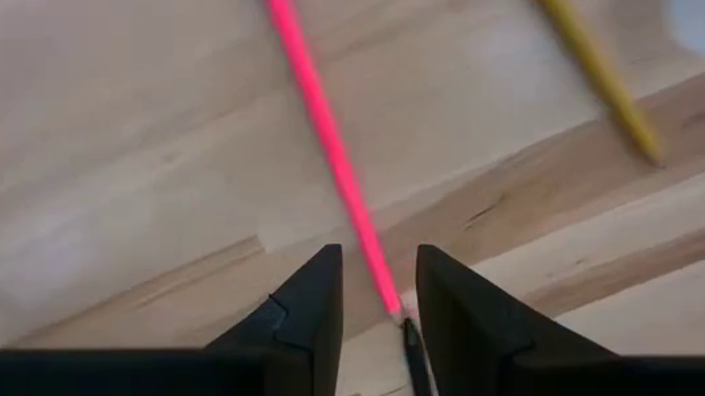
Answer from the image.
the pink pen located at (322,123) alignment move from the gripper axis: left: 0.8 inches, then up: 0.9 inches
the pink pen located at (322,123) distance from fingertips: 3.4 inches
